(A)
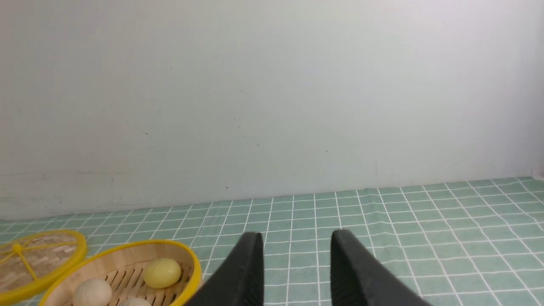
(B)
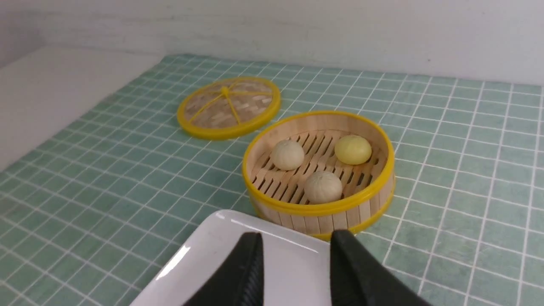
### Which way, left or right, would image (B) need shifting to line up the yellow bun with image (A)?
Left

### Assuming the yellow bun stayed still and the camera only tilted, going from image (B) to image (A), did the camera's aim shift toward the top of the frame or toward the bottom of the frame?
Toward the top of the frame

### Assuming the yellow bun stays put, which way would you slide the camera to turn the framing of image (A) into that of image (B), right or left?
Left

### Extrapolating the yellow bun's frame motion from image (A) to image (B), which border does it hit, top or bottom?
Top

